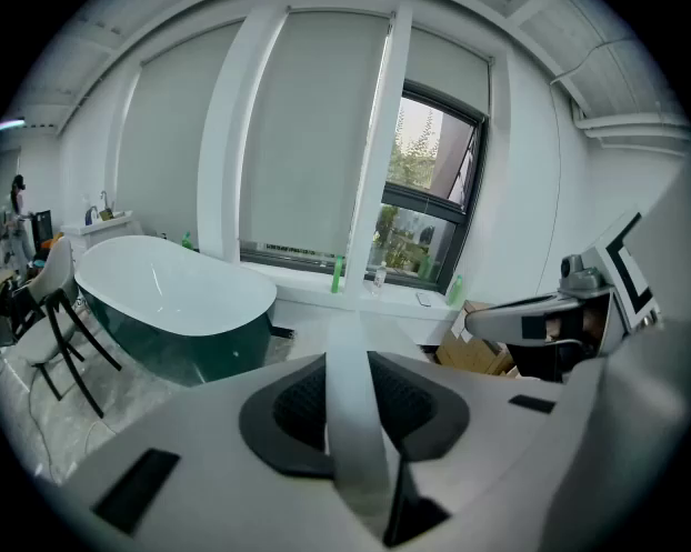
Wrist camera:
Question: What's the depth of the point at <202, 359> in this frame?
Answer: Looks like 17.8 in.

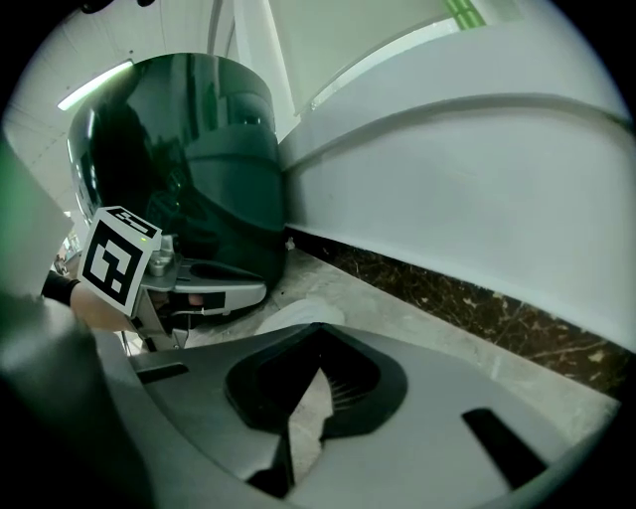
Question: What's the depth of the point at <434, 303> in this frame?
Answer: Looks like 8.6 in.

